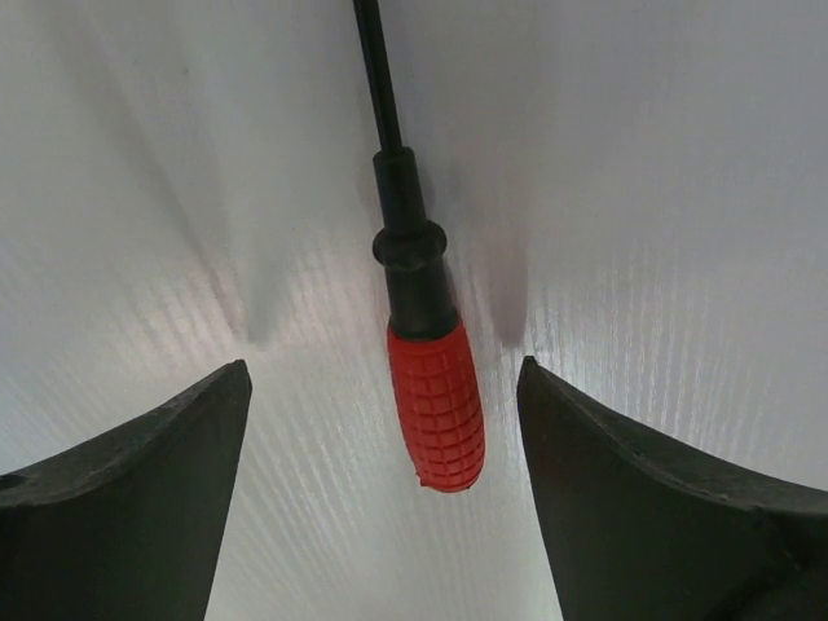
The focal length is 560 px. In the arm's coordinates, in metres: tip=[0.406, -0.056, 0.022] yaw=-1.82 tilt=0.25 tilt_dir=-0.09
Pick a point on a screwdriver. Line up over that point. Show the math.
Screwdriver: at (434, 381)
Where the gripper would land: (382, 346)
Error right in the image: about 0.014 m
Error up in the image: about 0.008 m, after correcting for the viewing angle (in raw pixels, the point is below the landing spot)
Image right, in the arm's axes = (cos(yaw), sin(yaw)) = (cos(-1.82), sin(-1.82)) = (-0.247, -0.969)
Image up, in the arm's axes = (-sin(yaw), cos(yaw)) = (0.969, -0.247)
Move = error right * image right + error up * image up = 0.014 * (-0.247, -0.969) + 0.008 * (0.969, -0.247) = (0.004, -0.016) m
New position = tip + move = (0.406, -0.056) + (0.004, -0.016) = (0.410, -0.072) m
Distance to move = sqrt(0.004^2 + (-0.016)^2) = 0.016 m
Lined up already (within 0.02 m)? 0.016 < 0.02, so yes
